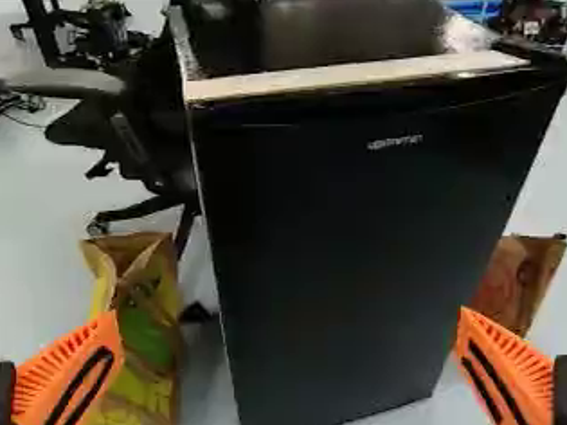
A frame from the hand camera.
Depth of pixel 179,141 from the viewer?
101.9 centimeters or so.
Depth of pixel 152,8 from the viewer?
391.1 centimeters or so.
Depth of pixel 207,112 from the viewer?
44.0 centimeters or so.
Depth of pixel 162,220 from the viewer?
152.3 centimeters or so.
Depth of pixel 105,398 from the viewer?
79.9 centimeters or so.
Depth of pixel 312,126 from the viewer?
46.8 centimeters or so.
